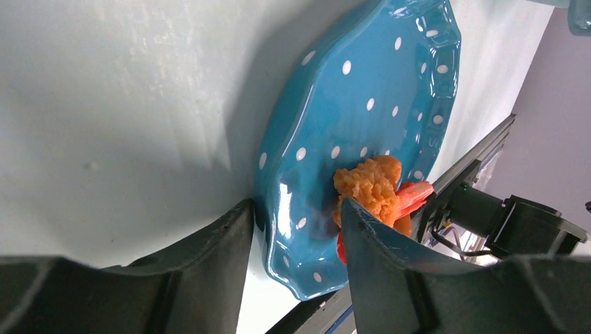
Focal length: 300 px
* **the point at (1,246) vs the point at (557,213) farther:** point at (557,213)
* **range to the point at (287,134) (cm):** 12
* **Euclidean distance the point at (557,213) to the point at (541,249) (cm):** 5
* **more distant: the point at (541,249) or the point at (127,227):** point at (541,249)
* **closer to camera (the point at (435,248) vs the point at (369,108)):** point at (369,108)
